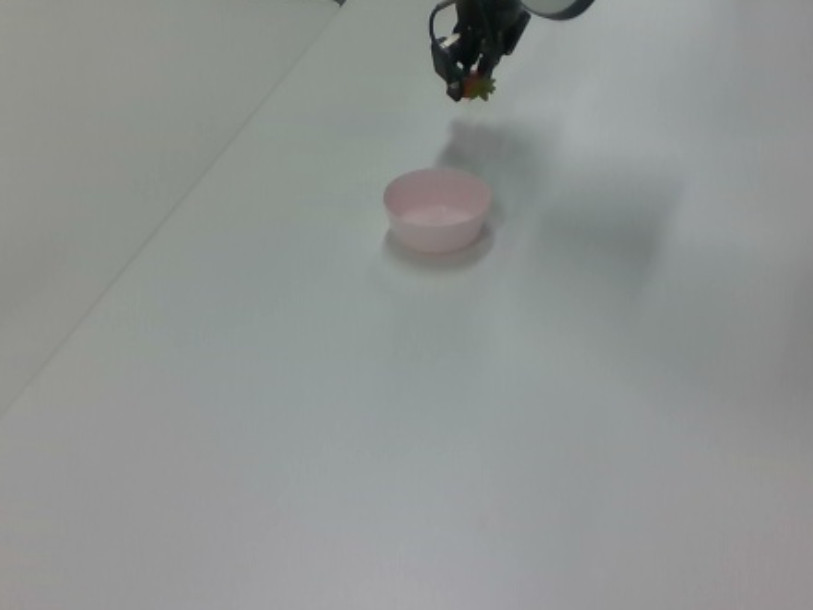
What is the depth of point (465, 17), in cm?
128.3
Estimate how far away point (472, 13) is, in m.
1.271
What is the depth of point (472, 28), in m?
1.295
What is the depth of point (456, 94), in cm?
138.2
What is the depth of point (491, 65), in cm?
138.1
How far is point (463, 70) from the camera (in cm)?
134.3
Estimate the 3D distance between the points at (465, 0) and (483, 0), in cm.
2.7
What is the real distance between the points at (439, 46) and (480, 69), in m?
0.119
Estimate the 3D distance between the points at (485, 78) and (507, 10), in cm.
14.9
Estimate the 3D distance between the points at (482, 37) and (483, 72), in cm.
9.6
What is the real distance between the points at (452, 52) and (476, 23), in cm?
4.4
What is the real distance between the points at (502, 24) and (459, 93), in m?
0.123
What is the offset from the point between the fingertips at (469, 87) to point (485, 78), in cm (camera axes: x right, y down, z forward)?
2.0, -1.1, -0.2
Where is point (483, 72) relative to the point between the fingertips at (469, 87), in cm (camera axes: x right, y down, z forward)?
1.8, -1.8, -0.4
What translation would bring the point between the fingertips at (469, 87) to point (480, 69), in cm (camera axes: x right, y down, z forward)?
1.4, -2.3, -0.1
